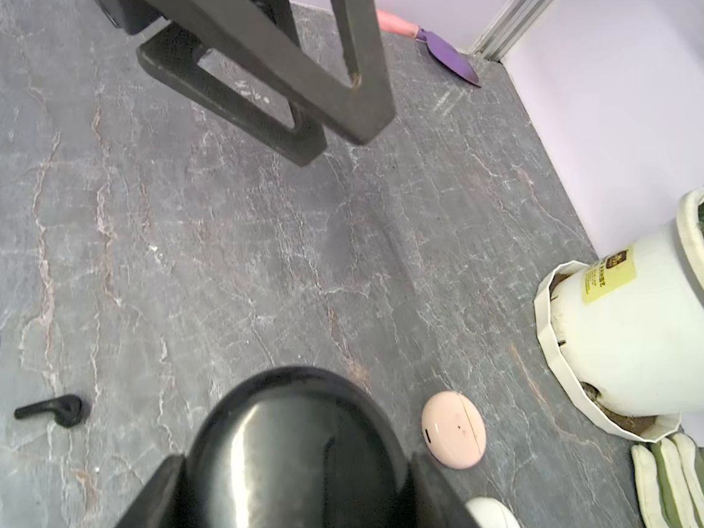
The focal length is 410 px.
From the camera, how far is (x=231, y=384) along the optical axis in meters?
0.27

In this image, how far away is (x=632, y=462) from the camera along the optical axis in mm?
418

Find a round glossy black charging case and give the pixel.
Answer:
(296, 501)

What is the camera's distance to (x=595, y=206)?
575 millimetres

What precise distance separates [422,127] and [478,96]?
141 millimetres

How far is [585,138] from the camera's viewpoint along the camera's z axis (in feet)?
1.94

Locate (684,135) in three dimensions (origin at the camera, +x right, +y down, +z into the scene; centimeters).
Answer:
(35.9, -13.4, 50.6)

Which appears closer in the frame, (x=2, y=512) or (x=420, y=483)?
(x=420, y=483)

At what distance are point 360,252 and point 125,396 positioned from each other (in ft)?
0.70

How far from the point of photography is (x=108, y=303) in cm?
25.0

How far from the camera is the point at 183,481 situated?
0.08 meters

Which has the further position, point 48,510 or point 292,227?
point 292,227

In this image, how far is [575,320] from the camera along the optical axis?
1.369ft

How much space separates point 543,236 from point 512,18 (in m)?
0.35

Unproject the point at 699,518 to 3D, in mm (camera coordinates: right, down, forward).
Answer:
(289, 201, 408)

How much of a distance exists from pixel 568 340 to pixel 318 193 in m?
0.27

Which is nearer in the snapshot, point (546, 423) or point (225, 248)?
point (225, 248)

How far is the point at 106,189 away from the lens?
0.916ft
